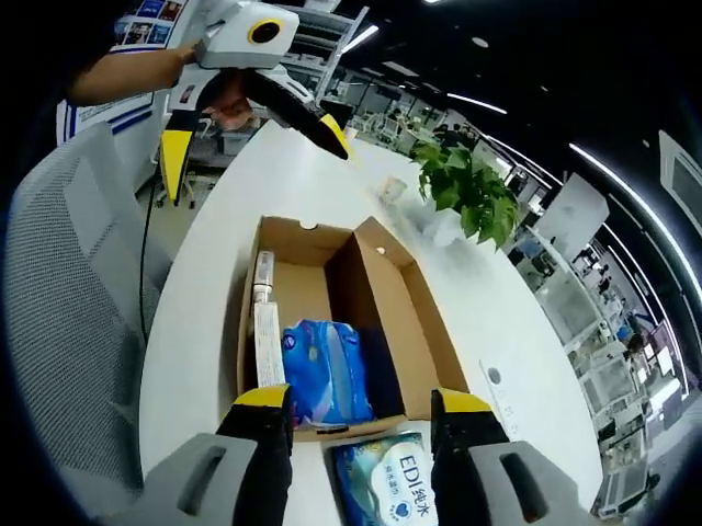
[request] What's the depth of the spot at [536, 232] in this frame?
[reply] Around 283.8 cm.
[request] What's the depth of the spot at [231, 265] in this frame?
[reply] Around 33.7 cm.
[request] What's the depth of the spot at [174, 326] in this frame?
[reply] Around 23.0 cm.
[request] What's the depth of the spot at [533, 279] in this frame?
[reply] Around 339.3 cm.
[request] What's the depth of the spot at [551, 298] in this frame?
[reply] Around 134.1 cm.
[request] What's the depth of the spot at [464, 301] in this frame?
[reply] Around 53.3 cm.
